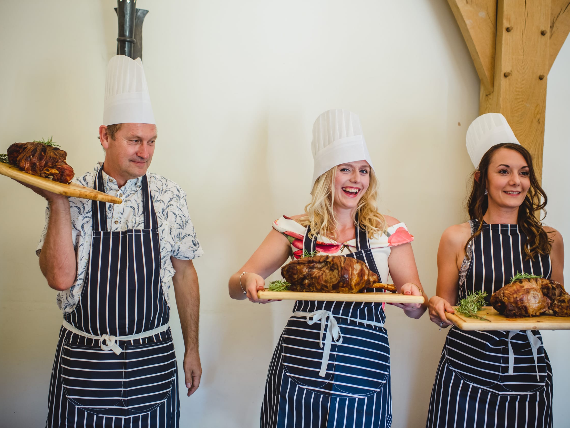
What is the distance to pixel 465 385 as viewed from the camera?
2043 millimetres

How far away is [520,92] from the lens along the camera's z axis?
2686mm

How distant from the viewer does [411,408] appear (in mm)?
2979

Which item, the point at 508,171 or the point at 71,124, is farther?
the point at 71,124

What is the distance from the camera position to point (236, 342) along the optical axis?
3.04m

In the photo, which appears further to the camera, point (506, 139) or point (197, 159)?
point (197, 159)

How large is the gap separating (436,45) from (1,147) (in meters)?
3.16

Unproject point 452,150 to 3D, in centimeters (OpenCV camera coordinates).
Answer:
(121, -46, 299)

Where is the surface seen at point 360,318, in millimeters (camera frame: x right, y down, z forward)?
(375, 516, 2065)

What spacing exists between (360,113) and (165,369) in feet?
6.81

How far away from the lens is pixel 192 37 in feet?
9.80

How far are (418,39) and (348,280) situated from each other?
2.03m

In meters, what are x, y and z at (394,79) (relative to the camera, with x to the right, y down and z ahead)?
(0.79, -0.97, 2.99)

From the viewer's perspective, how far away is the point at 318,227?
2.22 meters

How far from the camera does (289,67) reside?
9.82 feet

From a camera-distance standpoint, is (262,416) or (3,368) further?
(3,368)

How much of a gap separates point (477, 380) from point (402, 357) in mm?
1001

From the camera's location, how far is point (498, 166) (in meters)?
2.22

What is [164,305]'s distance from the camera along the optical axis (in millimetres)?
2224

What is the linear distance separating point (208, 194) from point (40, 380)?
5.80ft

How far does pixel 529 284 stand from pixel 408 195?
124cm
